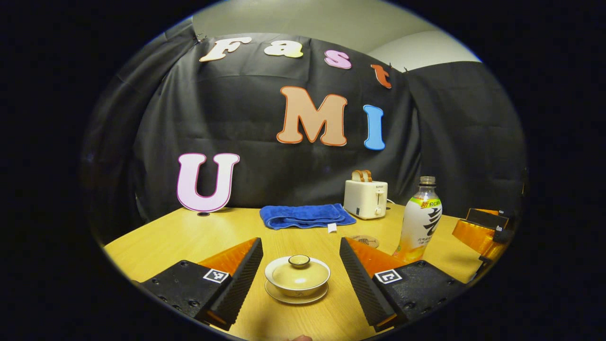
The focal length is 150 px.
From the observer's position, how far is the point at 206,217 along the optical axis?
0.467m

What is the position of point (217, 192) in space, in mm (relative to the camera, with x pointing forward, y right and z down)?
(571, -365, 86)

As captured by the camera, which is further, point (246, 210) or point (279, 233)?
point (246, 210)

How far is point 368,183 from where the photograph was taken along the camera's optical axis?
0.504 meters

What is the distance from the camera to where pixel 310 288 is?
0.110 metres

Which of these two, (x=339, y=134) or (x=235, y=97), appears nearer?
(x=235, y=97)

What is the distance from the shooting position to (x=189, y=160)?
542 mm

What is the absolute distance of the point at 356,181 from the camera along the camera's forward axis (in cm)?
61.6

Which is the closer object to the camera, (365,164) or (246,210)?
(246,210)

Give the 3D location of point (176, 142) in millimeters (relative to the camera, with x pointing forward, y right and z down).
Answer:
(516, -596, -172)

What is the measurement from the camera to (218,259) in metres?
0.087

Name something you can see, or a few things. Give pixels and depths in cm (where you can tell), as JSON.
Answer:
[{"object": "white toaster", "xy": [365, 199], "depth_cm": 50.4}, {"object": "folded blue towel", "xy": [305, 215], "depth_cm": 52.1}, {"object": "round coaster", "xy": [364, 240]}, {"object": "pale lidded teacup", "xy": [298, 276], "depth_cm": 12.2}, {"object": "table", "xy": [189, 237], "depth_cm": 28.3}, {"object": "drink bottle", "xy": [423, 222], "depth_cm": 13.7}]

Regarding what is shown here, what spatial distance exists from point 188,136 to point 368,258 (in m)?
0.784

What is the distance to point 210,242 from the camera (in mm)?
288

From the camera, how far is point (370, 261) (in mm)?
90

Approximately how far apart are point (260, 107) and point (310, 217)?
56.7 centimetres

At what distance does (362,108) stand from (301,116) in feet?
1.224

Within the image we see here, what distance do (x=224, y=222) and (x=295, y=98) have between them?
66.2 cm
